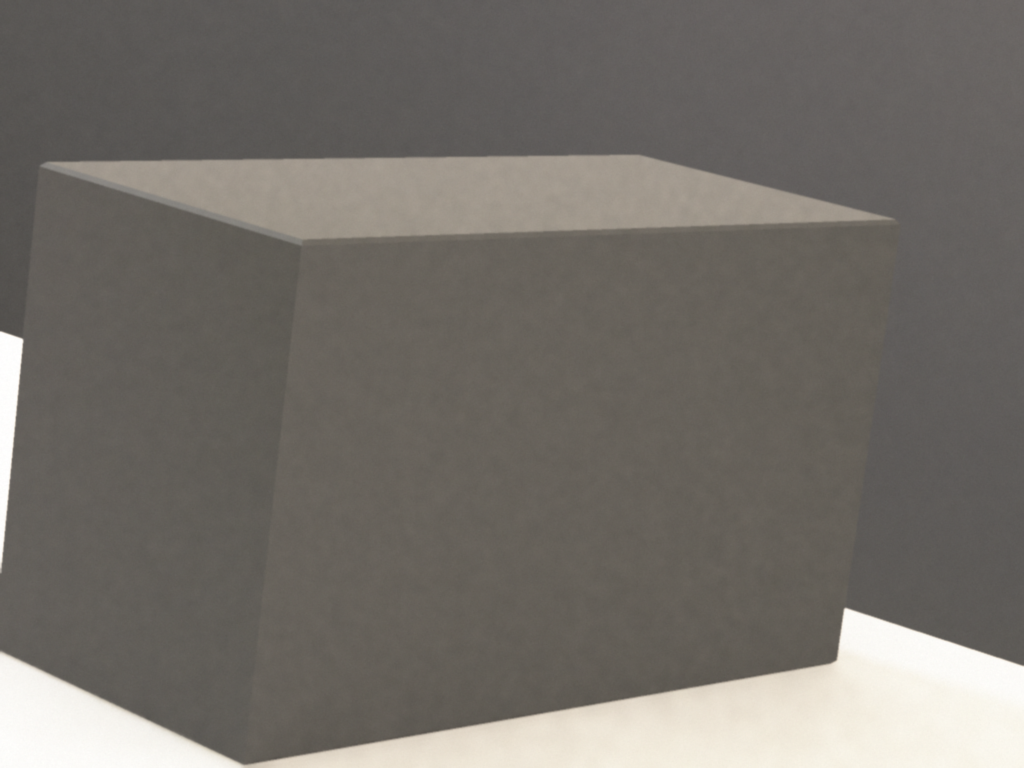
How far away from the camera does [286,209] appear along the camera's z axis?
55.6 cm

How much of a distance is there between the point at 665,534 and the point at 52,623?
0.352ft

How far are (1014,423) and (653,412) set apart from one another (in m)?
0.280

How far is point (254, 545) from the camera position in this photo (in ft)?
1.772

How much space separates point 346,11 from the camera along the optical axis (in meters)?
0.997

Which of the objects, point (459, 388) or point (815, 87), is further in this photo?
point (815, 87)

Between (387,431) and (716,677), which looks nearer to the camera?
(387,431)

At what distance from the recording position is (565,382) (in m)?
0.577

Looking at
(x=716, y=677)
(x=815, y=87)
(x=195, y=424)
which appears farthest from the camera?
(x=815, y=87)

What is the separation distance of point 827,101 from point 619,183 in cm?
26.4

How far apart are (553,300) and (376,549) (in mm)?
52

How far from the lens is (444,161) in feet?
2.074

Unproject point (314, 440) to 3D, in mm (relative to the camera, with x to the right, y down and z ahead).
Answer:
(-31, 9, 540)

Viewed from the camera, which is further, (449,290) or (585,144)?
(585,144)

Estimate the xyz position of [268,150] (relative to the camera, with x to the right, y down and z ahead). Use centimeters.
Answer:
(-7.2, -6.9, 102.2)

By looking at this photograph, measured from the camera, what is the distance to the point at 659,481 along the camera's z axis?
600 mm

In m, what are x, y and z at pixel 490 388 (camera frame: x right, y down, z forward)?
(-0.004, 0.001, 0.565)

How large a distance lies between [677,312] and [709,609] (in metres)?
0.058

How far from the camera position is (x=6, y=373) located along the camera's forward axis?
80.7 centimetres

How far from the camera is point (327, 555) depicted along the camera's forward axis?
1.796 ft

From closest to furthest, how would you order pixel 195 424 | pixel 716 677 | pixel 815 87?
pixel 195 424 → pixel 716 677 → pixel 815 87

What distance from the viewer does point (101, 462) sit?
1.858 ft

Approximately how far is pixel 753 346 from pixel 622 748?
7.7 centimetres
